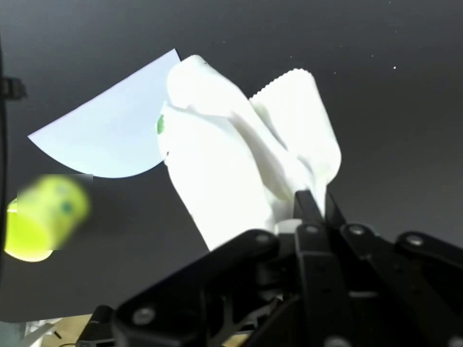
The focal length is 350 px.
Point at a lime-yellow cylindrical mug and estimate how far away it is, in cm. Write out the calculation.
Pixel: (48, 208)
Endpoints: (18, 195), (65, 240)
Size in the image = √((65 − 18)² + (240 − 195)²) = 65 px
Physical size ≈ 8.7 cm
Depth = focal length × physical size / size in the image = 350 × 8.7 / 65 = 46.8 cm
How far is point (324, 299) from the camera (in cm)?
8.5
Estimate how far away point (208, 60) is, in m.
0.433
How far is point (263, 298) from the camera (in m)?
0.123
